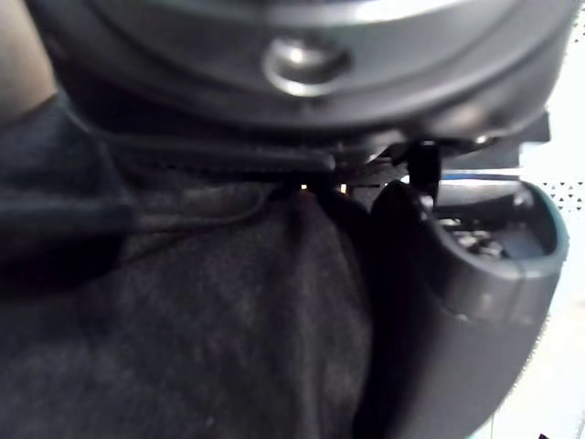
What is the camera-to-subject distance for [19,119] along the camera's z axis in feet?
0.231

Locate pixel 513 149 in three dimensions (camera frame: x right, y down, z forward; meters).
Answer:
(0.074, -0.030, 0.095)

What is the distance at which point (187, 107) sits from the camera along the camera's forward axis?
0.140ft

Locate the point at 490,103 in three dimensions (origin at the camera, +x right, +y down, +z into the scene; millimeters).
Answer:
(30, -21, 44)

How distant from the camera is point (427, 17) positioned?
3.7 cm

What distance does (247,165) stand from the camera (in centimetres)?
5.4

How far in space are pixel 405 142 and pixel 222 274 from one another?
41 mm

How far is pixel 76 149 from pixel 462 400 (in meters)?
0.094

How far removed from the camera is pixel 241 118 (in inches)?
1.71

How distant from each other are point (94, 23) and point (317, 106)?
33 millimetres

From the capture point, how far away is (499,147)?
0.088 m

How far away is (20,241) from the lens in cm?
4.2

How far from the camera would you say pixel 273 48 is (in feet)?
0.126

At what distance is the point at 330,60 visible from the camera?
40 millimetres

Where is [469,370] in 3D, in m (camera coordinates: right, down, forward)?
(0.027, 0.022, 0.044)
